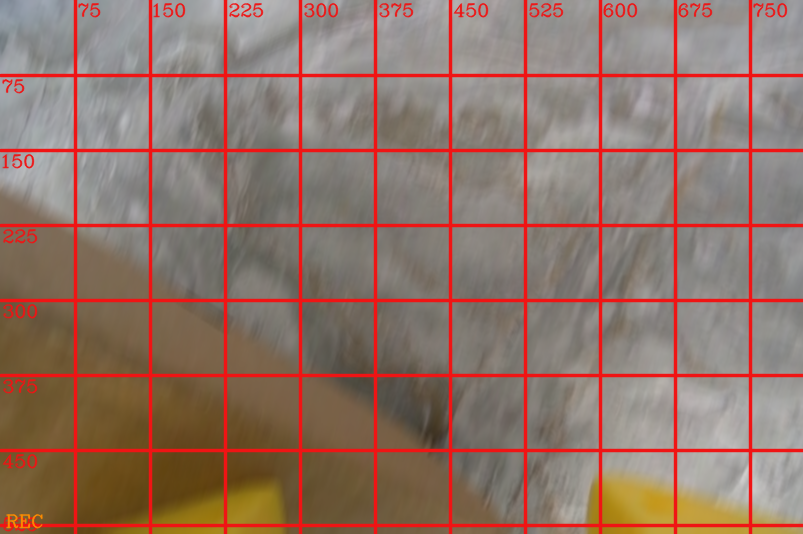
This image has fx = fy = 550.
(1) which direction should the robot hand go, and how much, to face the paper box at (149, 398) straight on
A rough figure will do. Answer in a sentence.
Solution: Slide 4 centimetres left and 3 centimetres up.
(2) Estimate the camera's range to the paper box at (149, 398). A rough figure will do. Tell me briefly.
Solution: Somewhere near 8 centimetres.
